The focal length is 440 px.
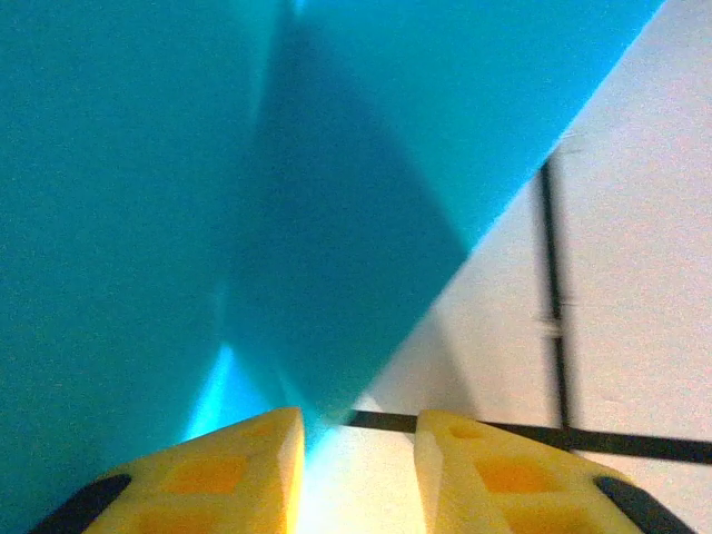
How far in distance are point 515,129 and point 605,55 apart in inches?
0.75

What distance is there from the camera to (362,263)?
0.105 meters

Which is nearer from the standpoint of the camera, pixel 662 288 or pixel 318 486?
pixel 662 288

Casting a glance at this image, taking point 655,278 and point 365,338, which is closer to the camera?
point 655,278

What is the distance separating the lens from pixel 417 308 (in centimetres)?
9.6

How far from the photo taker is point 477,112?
92mm

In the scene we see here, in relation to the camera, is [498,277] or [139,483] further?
[498,277]

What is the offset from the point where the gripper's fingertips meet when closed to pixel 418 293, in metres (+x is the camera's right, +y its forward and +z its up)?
(0.013, 0.003, 0.029)

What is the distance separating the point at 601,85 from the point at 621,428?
0.062 m

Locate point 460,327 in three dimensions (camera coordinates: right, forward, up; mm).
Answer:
(22, 91, -12)

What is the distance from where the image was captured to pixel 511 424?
0.284ft

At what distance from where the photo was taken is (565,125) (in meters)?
0.082

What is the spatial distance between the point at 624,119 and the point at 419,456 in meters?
0.076

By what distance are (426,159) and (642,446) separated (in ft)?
0.224

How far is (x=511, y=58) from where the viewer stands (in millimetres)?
88

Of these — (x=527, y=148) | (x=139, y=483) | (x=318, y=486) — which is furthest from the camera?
(x=318, y=486)

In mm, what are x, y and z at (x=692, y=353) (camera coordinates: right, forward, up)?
(56, 72, -14)

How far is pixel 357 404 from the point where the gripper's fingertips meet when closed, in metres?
0.010

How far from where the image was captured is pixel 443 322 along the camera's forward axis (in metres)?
0.093

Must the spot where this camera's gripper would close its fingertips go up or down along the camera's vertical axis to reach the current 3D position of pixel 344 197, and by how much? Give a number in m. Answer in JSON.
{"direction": "up", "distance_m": 0.052}

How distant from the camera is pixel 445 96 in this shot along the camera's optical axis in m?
0.095

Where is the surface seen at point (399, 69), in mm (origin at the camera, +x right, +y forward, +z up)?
(10, 100, 45)

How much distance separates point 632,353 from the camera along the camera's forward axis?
7.6 centimetres

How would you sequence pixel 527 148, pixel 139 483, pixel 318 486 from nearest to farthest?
pixel 139 483 → pixel 527 148 → pixel 318 486

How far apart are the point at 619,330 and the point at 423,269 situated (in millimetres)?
39

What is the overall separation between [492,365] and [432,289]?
2.0 cm

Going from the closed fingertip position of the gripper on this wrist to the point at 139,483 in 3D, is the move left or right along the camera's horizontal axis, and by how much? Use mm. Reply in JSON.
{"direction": "left", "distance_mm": 32}
